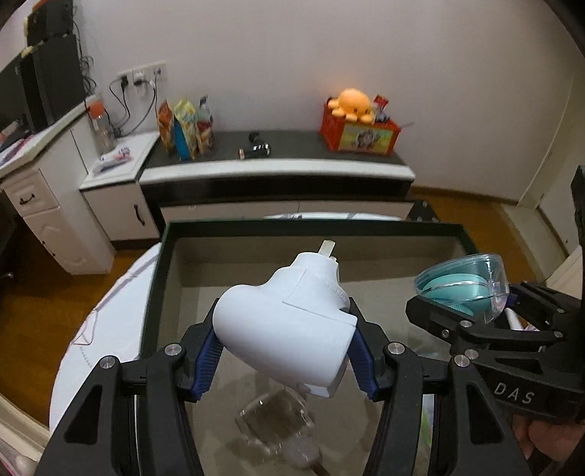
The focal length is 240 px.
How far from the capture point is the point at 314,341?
2.79 inches

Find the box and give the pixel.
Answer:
(160, 280)

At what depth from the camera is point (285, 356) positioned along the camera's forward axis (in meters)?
0.072

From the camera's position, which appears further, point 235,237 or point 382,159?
point 382,159

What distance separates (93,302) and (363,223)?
118.7 centimetres

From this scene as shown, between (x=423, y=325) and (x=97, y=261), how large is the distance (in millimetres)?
1179

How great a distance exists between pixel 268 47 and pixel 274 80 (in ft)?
0.535

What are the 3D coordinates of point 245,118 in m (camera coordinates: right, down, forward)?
(-0.214, -0.556, 0.984)

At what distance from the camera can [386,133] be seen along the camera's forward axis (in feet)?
3.056

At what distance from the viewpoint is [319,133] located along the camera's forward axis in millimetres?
1082

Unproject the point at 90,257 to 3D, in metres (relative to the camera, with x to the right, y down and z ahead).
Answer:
(-0.897, 0.081, 0.767)

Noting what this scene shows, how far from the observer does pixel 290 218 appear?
0.174 metres

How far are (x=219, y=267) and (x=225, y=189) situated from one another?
0.713 metres

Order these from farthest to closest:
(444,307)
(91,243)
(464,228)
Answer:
1. (91,243)
2. (464,228)
3. (444,307)

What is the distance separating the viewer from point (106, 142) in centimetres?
75.6

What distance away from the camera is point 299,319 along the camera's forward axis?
76 millimetres

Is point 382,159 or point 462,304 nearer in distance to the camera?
point 462,304

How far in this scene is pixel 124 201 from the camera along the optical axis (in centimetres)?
76.3
